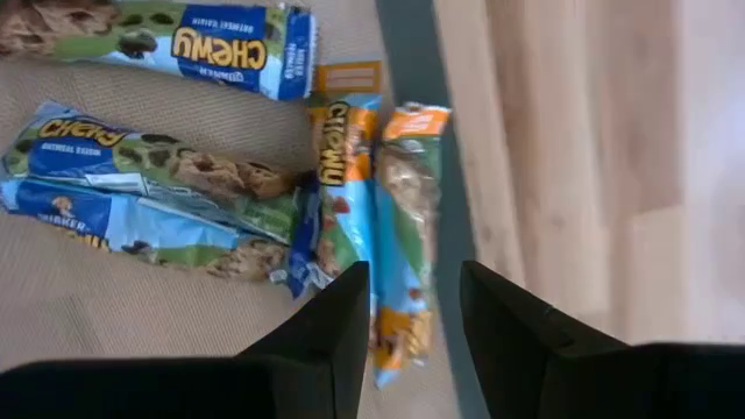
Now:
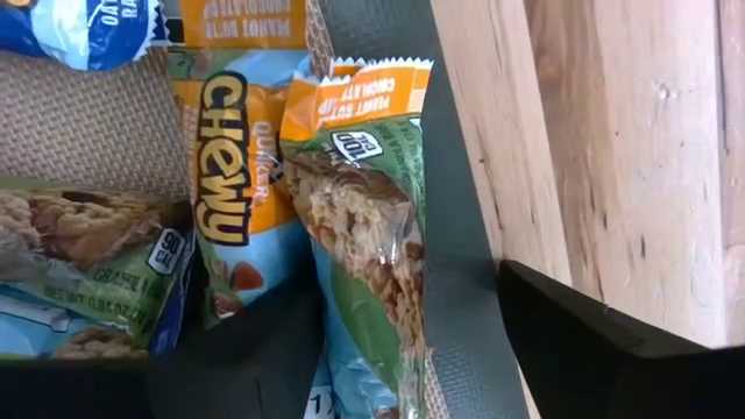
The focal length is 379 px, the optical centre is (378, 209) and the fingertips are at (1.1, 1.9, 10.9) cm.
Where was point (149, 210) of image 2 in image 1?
[288, 175]
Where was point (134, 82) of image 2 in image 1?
[281, 105]
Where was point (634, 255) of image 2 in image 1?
[554, 224]
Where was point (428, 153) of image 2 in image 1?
[441, 157]
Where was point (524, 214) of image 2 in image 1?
[491, 194]
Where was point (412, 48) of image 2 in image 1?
[438, 99]
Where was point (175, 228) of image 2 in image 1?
[301, 186]
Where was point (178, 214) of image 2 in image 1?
[303, 180]
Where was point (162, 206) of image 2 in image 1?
[293, 175]
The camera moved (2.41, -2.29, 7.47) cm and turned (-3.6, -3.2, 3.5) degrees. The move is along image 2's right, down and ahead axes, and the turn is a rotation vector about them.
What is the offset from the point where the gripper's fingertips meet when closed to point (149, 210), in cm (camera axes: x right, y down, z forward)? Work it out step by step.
In image 1: (288, 175)
Lens distortion: small
Corrected for the turn = (288, 175) rotated by (3.6, 3.2, -3.5) degrees = (307, 156)
Disparity in x = 307 - 149 = 158 px
Pixels from centre = 307 - 378 = -71 px
Depth = (focal length × move right - pixels from centre × move ahead) / disparity = (379 × 2.41 - (-71) × 7.47) / 158 = (913.39 - (-530.37)) / 158 = 1443.76 / 158 = 9.1 cm
Right of the camera = (x - centre x) × depth / focal length = (149 - 378) × 9.1 / 379 = -5.5 cm
Down from the camera = (y - centre y) × depth / focal length = (210 - 209) × 9.1 / 379 = 0.0 cm
Offset = (right, down, depth) - fingertips = (-5.5, 0.0, 9.1) - (1.1, 1.9, 10.9) = (-6.6, -1.9, -1.8) cm
Is that point where the fingertips would close? no
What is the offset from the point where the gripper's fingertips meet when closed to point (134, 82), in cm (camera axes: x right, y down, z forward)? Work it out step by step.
In image 1: (281, 105)
Lens distortion: small
Corrected for the turn = (281, 105) rotated by (3.6, 3.2, -3.5) degrees = (295, 86)
Disparity in x = 295 - 134 = 161 px
Pixels from centre = 295 - 378 = -83 px
Depth = (focal length × move right - pixels from centre × move ahead) / disparity = (379 × 2.41 - (-83) × 7.47) / 161 = (913.39 - (-620.01)) / 161 = 1533.4 / 161 = 9.5 cm
Right of the camera = (x - centre x) × depth / focal length = (134 - 378) × 9.5 / 379 = -6.1 cm
Down from the camera = (y - centre y) × depth / focal length = (82 - 209) × 9.5 / 379 = -3.2 cm
Offset = (right, down, depth) - fingertips = (-6.1, -3.2, 9.5) - (1.1, 1.9, 10.9) = (-7.2, -5.1, -1.4) cm
Is that point where the fingertips would close? no
